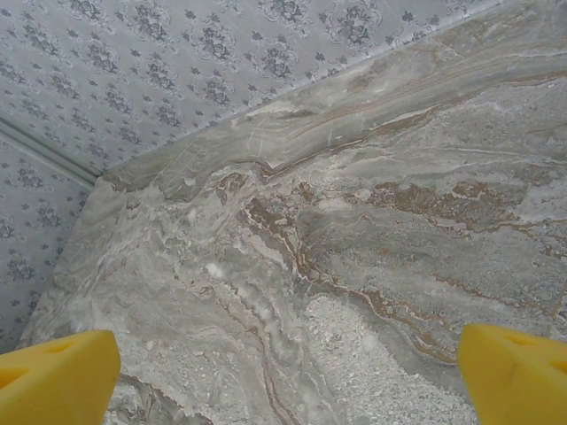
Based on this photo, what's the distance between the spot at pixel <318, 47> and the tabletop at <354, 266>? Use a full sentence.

Measured point to point, the spot at pixel <318, 47> and the tabletop at <354, 266> are 302 millimetres apart.

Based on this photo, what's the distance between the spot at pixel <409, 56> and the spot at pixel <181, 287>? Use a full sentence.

Measured point to point, the spot at pixel <409, 56> and the spot at pixel <181, 287> are 376 millimetres apart.

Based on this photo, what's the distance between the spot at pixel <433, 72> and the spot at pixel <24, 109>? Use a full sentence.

Measured point to point, the spot at pixel <433, 72> and the spot at pixel <24, 109> are 700 millimetres apart.

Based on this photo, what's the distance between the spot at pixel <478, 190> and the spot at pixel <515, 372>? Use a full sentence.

Measured point to point, the spot at pixel <478, 190> and the spot at pixel <515, 372> are 227 millimetres apart.

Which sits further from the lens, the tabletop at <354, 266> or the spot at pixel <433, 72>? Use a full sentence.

In terms of distance to the camera, between the spot at pixel <433, 72> and the tabletop at <354, 266> the larger belongs to the spot at pixel <433, 72>.

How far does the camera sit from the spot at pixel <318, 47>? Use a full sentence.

The spot at pixel <318, 47> appears at a camera distance of 448 millimetres.

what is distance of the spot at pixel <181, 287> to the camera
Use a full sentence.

The camera sees the spot at pixel <181, 287> at a depth of 414 millimetres.

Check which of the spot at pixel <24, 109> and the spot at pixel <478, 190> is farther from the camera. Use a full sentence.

From the camera's viewpoint, the farther of the spot at pixel <24, 109> and the spot at pixel <478, 190> is the spot at pixel <24, 109>.

